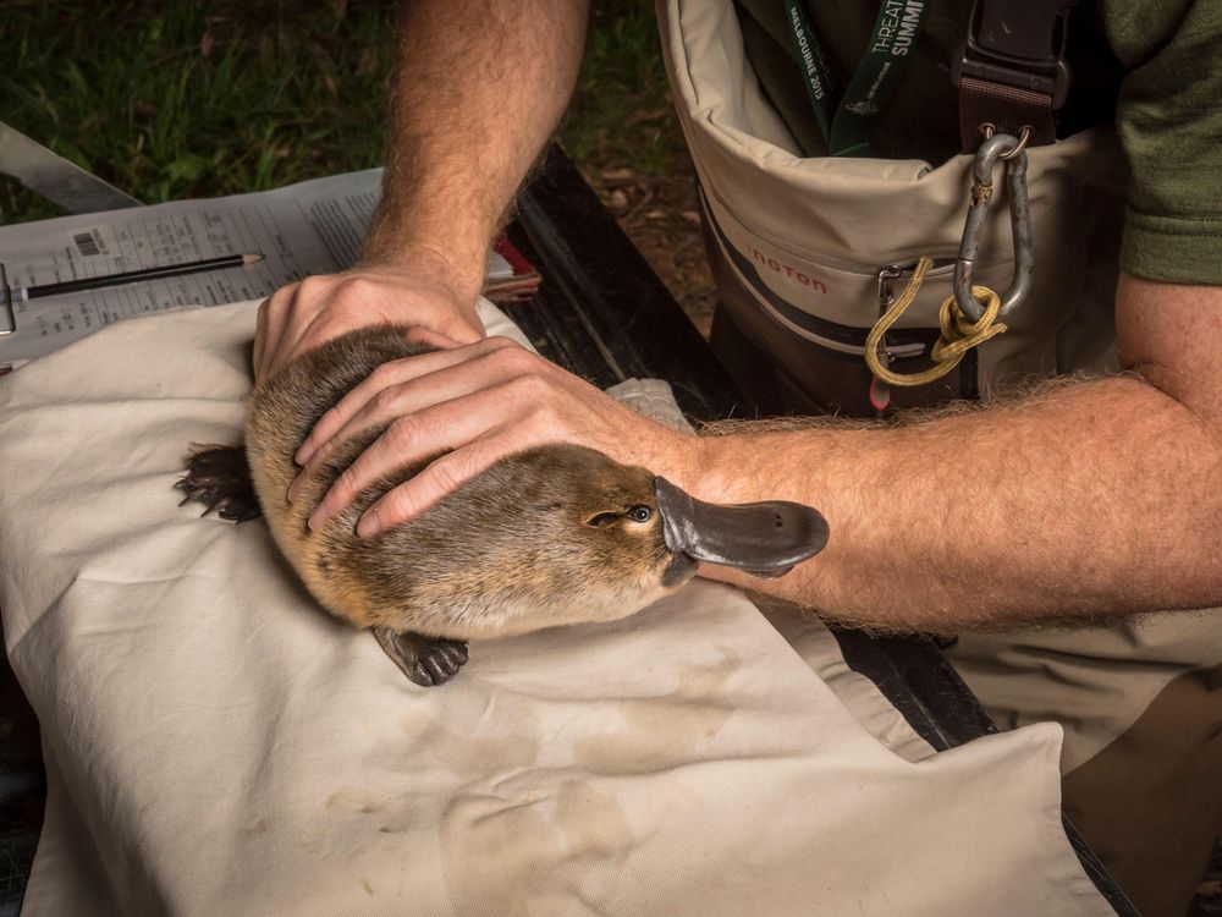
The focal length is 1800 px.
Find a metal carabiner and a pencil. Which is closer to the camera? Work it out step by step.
Metal carabiner: at (1016, 221), depth ≈ 83.9 cm
Pencil: at (135, 276), depth ≈ 110.6 cm
Compare the depths: 83.9 < 110.6
Closer to the camera: metal carabiner
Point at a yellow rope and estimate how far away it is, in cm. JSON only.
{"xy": [951, 331], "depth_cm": 88.9}
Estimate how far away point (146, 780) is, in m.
0.747
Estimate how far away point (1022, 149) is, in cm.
82.5
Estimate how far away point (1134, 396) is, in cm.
81.8
